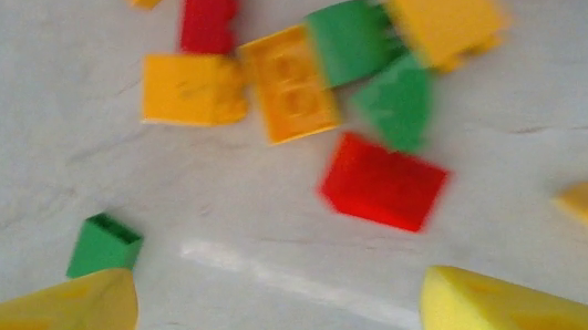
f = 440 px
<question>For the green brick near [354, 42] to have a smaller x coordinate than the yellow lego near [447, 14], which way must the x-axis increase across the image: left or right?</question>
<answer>Right.</answer>
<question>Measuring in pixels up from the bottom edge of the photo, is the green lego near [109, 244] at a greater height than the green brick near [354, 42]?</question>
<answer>No.</answer>
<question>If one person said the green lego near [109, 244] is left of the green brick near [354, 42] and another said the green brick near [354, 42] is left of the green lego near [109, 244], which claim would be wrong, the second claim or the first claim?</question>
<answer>The second claim.</answer>
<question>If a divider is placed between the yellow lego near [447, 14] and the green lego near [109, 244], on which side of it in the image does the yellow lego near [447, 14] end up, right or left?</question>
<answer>Right.</answer>
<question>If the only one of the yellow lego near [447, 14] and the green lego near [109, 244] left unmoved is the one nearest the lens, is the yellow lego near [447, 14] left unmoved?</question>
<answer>Yes.</answer>
